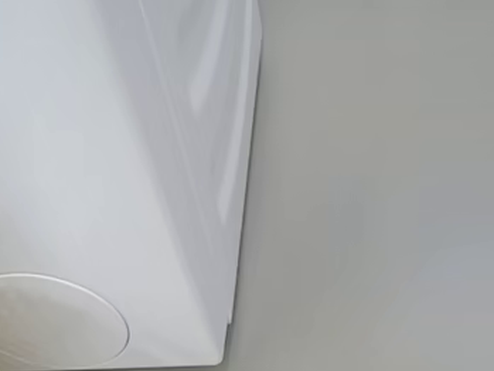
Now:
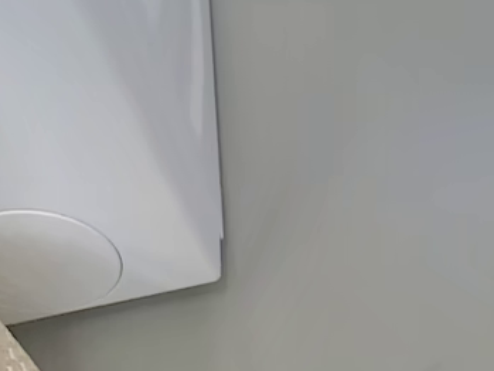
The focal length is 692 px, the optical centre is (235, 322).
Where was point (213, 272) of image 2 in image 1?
[214, 355]
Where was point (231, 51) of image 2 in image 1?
[266, 142]
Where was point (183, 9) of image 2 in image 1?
[227, 101]
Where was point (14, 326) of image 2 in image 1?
out of view
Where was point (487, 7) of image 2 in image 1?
out of view
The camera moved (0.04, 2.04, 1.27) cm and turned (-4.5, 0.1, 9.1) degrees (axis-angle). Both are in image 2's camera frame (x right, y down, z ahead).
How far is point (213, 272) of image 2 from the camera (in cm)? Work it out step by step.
Match in image 1: (214, 355)
Lens distortion: small
With the camera's turn undone = (214, 355) rotated by (4.5, -0.1, -9.1) degrees = (214, 304)
Shift in y = 304 − 272 = 32 px
Pixels from centre = 304 − 322 = -18 px
Depth = (focal length × move down − pixels from centre × move ahead) / shift = (692 × 2.04 − (-18) × 1.27) / 32 = (1411.68 − (-22.86)) / 32 = 1434.54 / 32 = 44.8 cm
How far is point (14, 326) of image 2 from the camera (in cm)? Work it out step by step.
Match in image 1: out of view, so can't triangulate
Depth ≈ 50.7 cm
